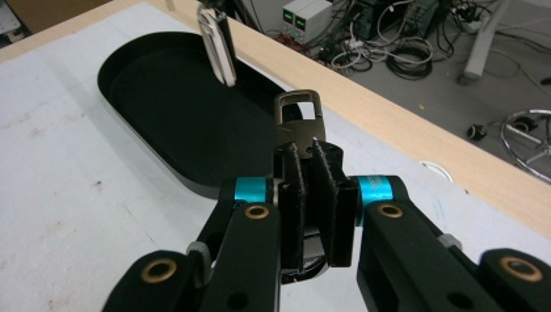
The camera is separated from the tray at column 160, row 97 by 36.8 cm.
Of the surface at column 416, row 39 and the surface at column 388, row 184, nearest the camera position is the surface at column 388, row 184.
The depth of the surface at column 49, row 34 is 49.8 cm.
